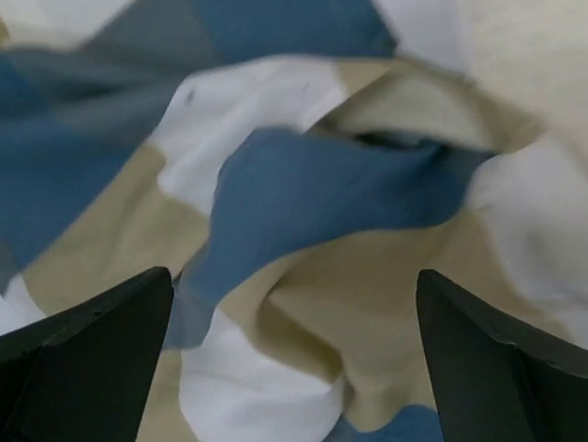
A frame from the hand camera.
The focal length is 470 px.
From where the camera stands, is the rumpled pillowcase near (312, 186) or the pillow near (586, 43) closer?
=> pillow
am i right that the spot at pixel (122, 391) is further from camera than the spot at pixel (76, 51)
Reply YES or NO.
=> NO
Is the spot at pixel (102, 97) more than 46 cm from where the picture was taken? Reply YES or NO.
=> NO
